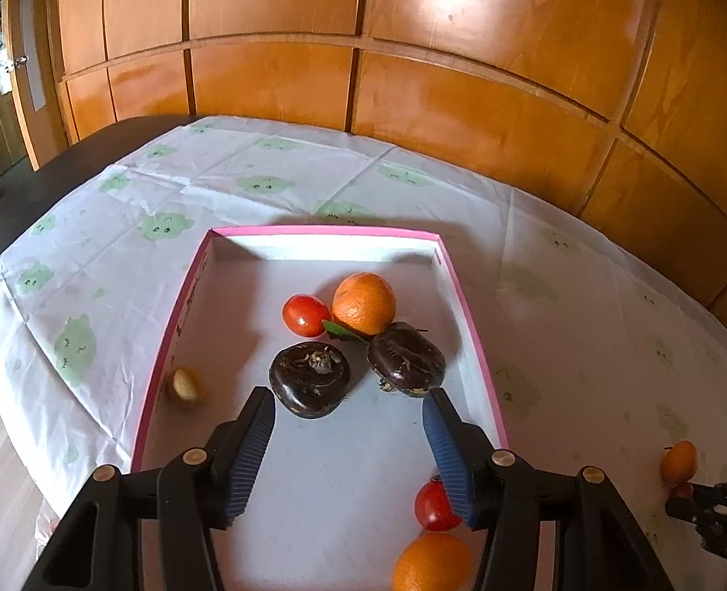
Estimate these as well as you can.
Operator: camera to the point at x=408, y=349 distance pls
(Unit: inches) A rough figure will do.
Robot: About 7in.
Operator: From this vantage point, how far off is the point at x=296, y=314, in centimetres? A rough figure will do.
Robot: About 20cm.
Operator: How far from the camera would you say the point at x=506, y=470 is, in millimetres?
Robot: About 68mm.
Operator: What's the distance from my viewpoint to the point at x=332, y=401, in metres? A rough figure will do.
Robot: About 0.16m.
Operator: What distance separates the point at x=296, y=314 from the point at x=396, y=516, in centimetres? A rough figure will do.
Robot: About 13cm.
